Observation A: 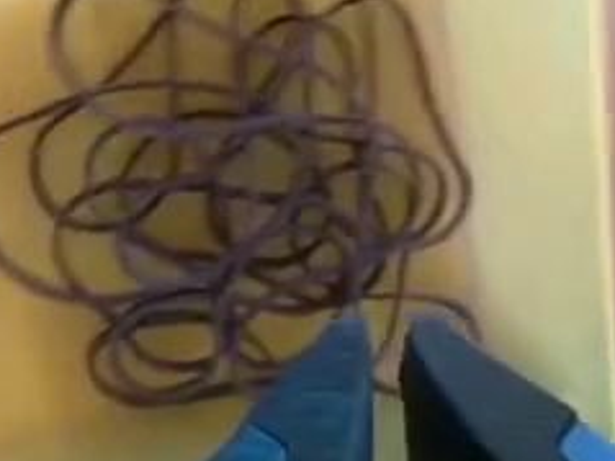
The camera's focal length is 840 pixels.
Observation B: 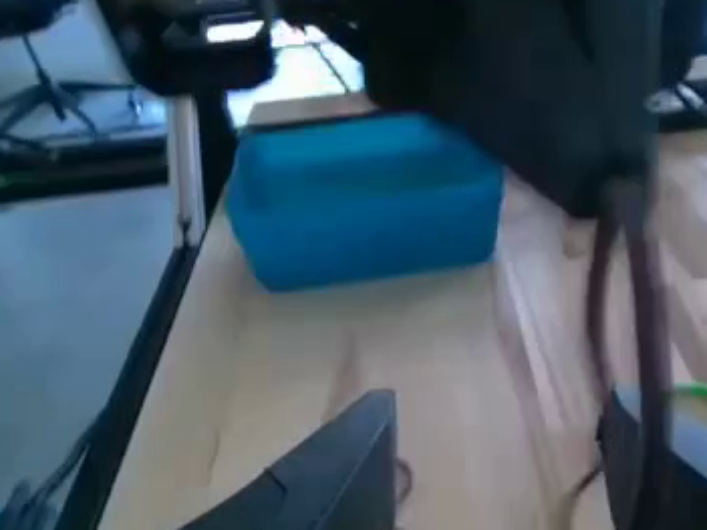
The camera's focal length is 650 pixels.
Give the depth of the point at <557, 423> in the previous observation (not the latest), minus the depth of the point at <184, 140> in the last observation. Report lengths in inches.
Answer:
-18.7 inches
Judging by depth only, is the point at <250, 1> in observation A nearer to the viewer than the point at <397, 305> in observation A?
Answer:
Yes
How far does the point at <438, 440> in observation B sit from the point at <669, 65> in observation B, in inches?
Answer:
9.6 inches
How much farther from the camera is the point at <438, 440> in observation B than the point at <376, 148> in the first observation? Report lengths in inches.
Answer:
5.2 inches
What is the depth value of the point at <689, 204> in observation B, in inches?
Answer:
18.9 inches
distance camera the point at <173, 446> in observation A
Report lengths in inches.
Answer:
8.4 inches
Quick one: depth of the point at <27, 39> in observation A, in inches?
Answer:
7.2 inches
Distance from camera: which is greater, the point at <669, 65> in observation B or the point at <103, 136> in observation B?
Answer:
The point at <103, 136> in observation B
